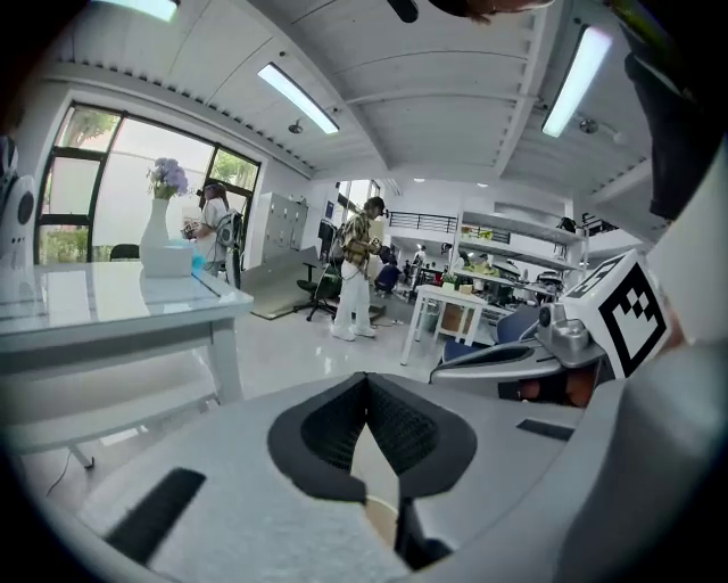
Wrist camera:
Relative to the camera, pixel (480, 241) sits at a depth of 200 centimetres.
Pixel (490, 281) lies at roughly 211 centimetres from the camera.
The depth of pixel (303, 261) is 329 centimetres.
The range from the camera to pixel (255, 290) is 235 centimetres.
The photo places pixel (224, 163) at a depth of 211 centimetres.
